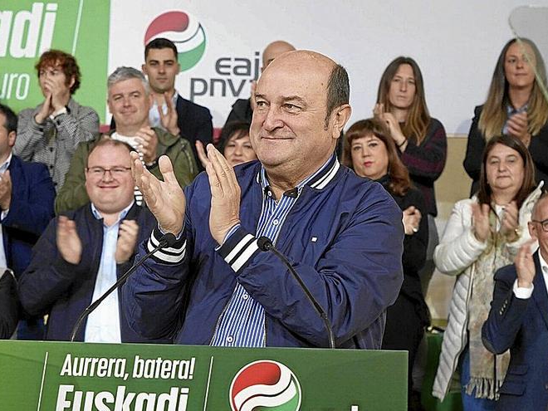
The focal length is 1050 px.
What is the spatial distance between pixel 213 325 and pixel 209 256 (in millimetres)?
192

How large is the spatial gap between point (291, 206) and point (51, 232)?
259 centimetres

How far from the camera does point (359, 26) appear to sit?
703cm

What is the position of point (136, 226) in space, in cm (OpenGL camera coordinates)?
(-65, -10, -498)

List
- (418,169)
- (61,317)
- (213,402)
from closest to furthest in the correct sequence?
(213,402)
(61,317)
(418,169)

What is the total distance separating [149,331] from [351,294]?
0.58 m

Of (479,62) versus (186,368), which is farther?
(479,62)

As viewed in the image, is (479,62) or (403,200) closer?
(403,200)

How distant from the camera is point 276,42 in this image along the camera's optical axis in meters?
6.32

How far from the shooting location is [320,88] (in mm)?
2813

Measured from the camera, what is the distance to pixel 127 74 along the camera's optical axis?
584 centimetres

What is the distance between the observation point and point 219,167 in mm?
2616

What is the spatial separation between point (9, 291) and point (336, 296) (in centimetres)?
306

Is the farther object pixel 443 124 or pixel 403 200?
pixel 443 124

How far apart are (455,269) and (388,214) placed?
9.48 ft

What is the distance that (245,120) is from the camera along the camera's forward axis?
19.4ft

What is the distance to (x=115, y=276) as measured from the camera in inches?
200

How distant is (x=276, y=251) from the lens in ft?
8.32

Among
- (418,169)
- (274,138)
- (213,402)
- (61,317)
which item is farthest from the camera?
(418,169)

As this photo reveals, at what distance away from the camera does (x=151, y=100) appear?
20.2 feet

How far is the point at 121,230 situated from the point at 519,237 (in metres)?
2.10

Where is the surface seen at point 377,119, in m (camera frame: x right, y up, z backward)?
(0.58, 0.48, -5.88)

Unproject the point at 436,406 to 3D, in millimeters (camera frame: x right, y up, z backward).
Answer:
(910, -1127, -5919)
